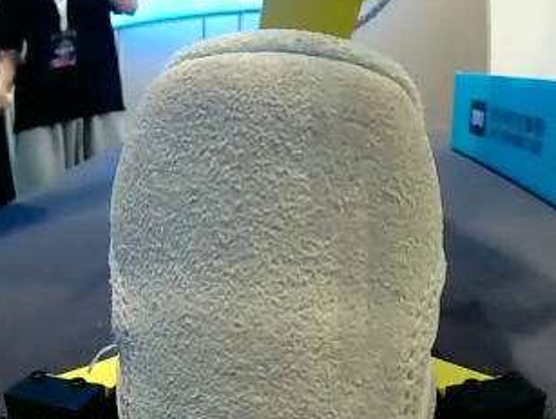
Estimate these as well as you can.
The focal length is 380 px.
Find which of the spot at x=87, y=49 and the spot at x=484, y=343 lies farther from the camera.
A. the spot at x=87, y=49
B. the spot at x=484, y=343
A
What distance is the spot at x=504, y=341 from the camera at?
A. 149.9 cm
B. 71.4 cm
C. 16.2 cm
D. 34.0 cm
C
Distance of the spot at x=533, y=64 relative to the spot at x=87, y=49?
A. 59.2 cm
B. 105.3 cm
C. 333.4 cm
D. 187.4 cm
D
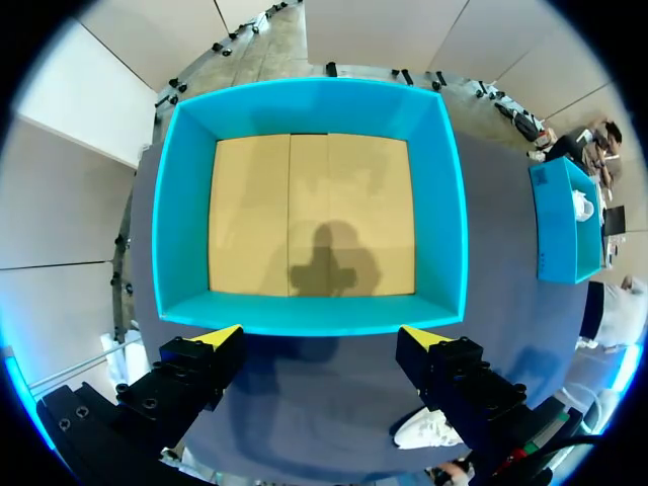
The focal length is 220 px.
What distance is the spot at x=355, y=327 from the camera at?
A. 10.4 cm
B. 20.7 cm
B
Distance of the spot at x=345, y=167 relative to the spot at x=304, y=343?
A. 30.7 cm
B. 63.7 cm
A
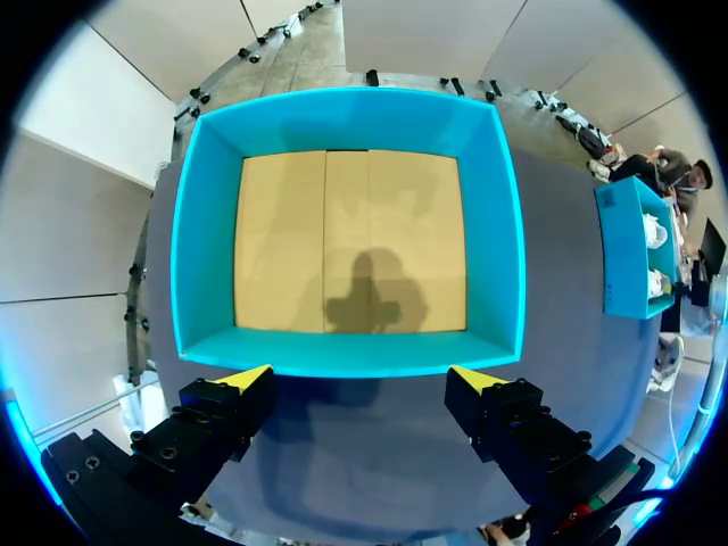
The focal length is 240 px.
What distance is the spot at x=546, y=257 from the camera at?
A. 34.6 cm
B. 48.8 cm
A
Distance of the spot at x=363, y=365 relative to the spot at x=380, y=429?
A. 10.8 cm
B. 21.3 cm
B
